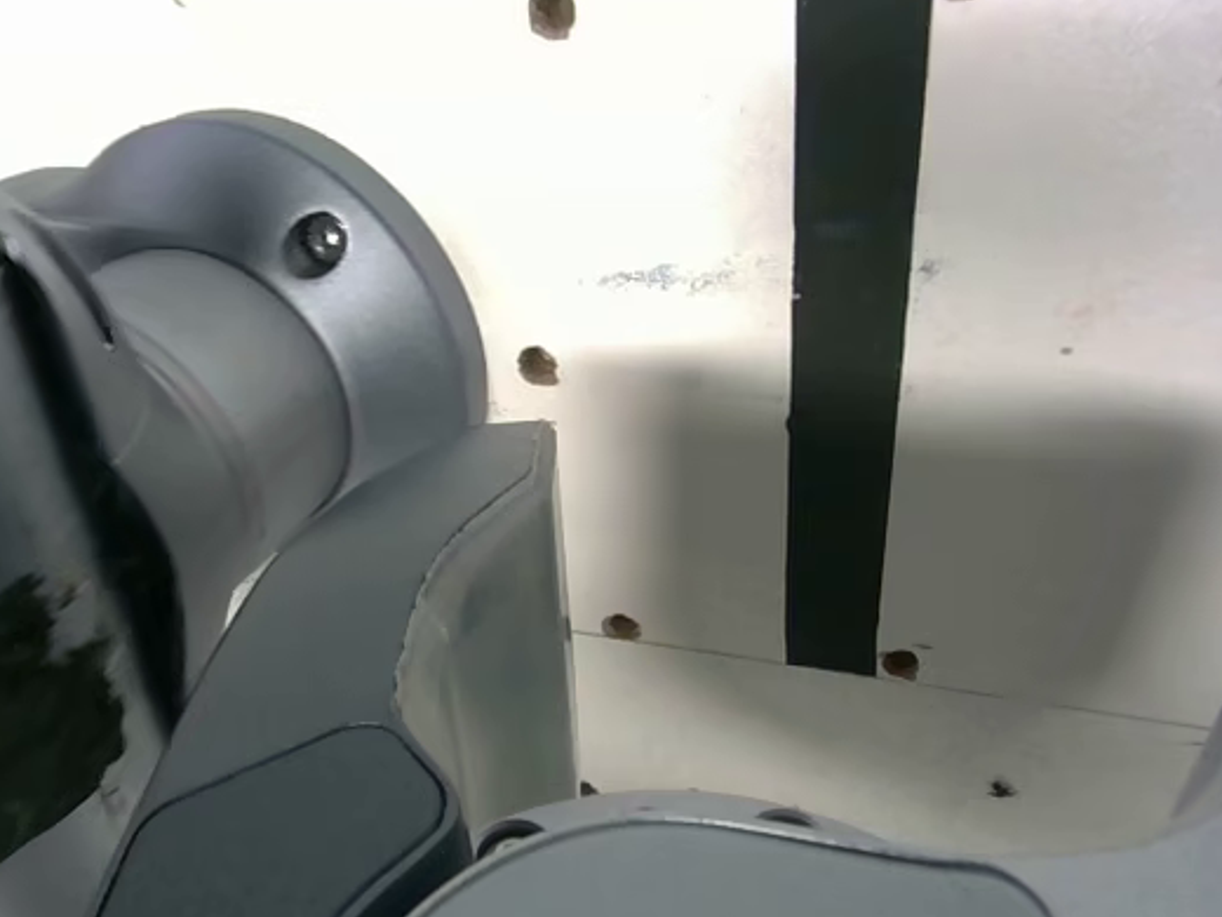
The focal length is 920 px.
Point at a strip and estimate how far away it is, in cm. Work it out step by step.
Position in the image: (856, 304)
Edge pixels: (792, 310), (905, 313)
Size in pixels = √((905 - 792)² + (313 - 310)²) = 113 px
Actual size ≈ 2.0 cm
Distance from the camera = focal length × actual size / size in pixels = 920 × 2.0 / 113 = 16.3 cm
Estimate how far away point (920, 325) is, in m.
0.163
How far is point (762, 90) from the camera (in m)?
0.151
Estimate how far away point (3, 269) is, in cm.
11.6
